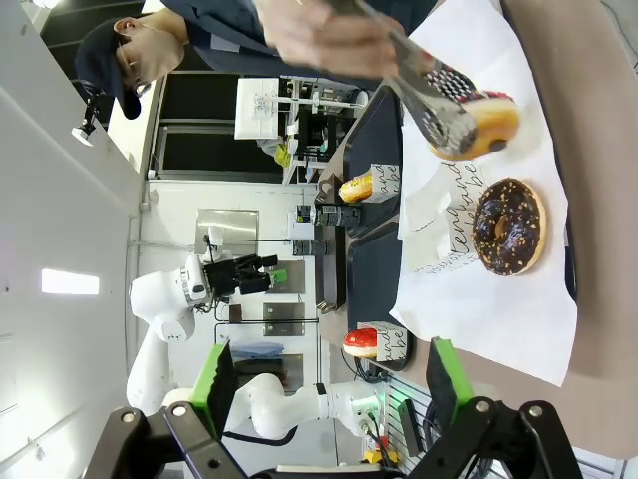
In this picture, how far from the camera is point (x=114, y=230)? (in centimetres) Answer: 354.2 centimetres.
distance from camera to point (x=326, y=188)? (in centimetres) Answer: 114.1 centimetres.
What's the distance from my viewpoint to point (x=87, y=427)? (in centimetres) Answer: 244.2 centimetres.
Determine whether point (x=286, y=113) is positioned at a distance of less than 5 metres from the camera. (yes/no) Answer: Yes.
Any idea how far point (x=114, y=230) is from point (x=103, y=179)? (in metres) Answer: 0.602 metres.
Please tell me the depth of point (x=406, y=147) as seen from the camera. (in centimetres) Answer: 52.4 centimetres.
